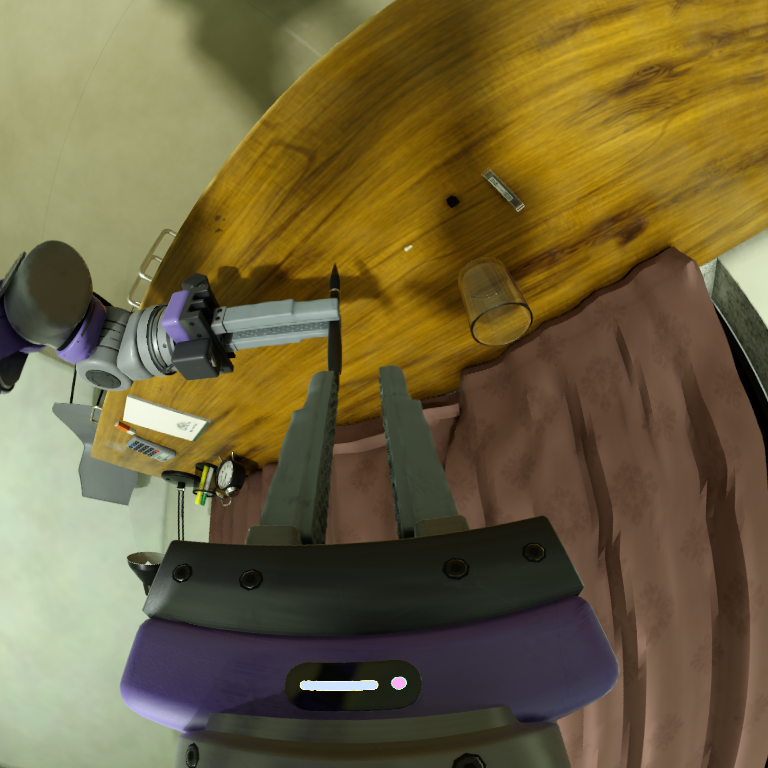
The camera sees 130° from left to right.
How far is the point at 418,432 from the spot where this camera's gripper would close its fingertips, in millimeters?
65

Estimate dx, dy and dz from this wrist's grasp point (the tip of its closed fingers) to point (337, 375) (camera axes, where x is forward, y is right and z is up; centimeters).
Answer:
(8.2, -2.2, 0.6)

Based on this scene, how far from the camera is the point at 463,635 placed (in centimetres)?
4.0

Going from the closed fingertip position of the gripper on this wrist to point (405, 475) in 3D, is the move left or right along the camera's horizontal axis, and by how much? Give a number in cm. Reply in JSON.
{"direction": "right", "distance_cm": 1.9}

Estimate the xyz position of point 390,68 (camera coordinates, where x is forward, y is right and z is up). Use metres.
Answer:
(0.205, 0.006, 0.275)

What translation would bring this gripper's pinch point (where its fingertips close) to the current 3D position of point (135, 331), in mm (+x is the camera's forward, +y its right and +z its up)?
(79, -211, 47)

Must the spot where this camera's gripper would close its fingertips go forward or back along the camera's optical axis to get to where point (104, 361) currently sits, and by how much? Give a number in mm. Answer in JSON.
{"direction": "forward", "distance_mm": 72}

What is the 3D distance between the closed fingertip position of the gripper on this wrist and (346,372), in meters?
0.443

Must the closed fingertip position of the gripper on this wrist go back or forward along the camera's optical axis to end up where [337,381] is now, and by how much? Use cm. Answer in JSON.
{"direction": "forward", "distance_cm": 7.9}

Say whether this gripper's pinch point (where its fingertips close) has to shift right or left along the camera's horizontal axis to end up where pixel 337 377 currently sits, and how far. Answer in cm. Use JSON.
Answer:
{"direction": "left", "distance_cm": 2.1}

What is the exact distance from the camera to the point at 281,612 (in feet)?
0.149

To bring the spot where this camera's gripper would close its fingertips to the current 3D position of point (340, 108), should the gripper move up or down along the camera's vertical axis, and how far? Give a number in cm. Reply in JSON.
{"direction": "up", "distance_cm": 25.1}

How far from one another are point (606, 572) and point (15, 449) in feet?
8.401

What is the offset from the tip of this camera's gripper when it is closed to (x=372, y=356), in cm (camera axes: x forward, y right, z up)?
(40.6, -0.7, 4.7)

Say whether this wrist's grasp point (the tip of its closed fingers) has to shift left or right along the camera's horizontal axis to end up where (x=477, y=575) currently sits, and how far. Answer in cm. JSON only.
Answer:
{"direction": "right", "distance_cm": 2.9}

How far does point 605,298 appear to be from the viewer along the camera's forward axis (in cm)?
43.2

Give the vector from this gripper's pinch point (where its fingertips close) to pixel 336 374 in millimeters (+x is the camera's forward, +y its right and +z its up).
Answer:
(81, -22, 7)

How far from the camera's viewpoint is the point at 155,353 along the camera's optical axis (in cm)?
25.2
